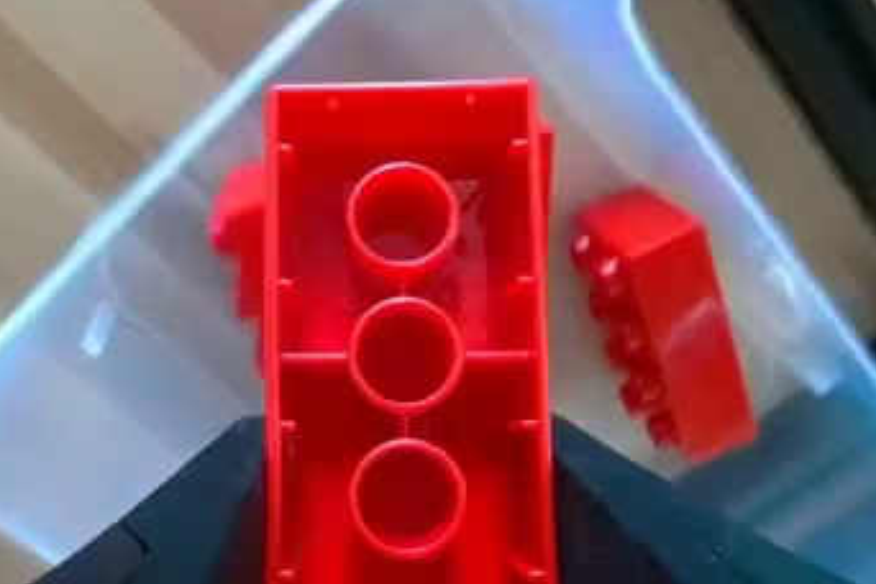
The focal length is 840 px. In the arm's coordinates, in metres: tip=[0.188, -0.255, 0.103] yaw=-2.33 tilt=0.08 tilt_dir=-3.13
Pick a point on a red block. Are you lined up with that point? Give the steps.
Red block: pixel (403, 362)
Where the gripper would land: (401, 452)
Offset right in the image ≈ -0.001 m
Offset up in the image ≈ 0.016 m
Image right, in the arm's axes = (cos(yaw), sin(yaw)) = (cos(-2.33), sin(-2.33)) = (-0.688, -0.725)
Image up, in the arm's axes = (-sin(yaw), cos(yaw)) = (0.725, -0.688)
Move = offset right * image right + offset up * image up = -0.001 * (-0.688, -0.725) + 0.016 * (0.725, -0.688) = (0.012, -0.010) m
New position = tip + move = (0.188, -0.255) + (0.012, -0.010) = (0.200, -0.265) m
Length of the move = sqrt(0.012^2 + (-0.010)^2) = 0.016 m
Lined up (within 0.02 m)? 0.016 < 0.02, so yes
